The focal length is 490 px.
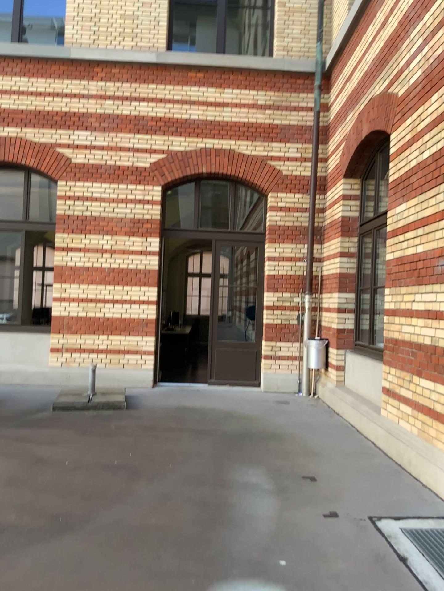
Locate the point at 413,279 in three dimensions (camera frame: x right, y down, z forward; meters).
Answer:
(1.68, -0.13, 4.31)

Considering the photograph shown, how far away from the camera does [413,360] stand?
423cm

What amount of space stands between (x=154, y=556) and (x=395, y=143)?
4024 millimetres

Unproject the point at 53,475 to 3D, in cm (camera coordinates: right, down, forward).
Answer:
(-130, 139, 376)

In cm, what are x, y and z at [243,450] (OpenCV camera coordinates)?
(18, 145, 454)

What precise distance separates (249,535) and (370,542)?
27.3 inches

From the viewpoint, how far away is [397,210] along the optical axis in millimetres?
4648

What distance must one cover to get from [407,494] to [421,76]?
345 centimetres

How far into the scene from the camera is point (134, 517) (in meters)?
3.12

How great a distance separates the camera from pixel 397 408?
453 centimetres

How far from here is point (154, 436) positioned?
488cm

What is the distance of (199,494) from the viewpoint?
11.5ft

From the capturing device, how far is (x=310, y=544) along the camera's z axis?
2799mm

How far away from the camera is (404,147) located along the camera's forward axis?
14.8ft

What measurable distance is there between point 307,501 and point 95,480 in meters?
1.58

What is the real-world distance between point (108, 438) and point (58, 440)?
47 cm

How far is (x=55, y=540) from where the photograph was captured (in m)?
2.79
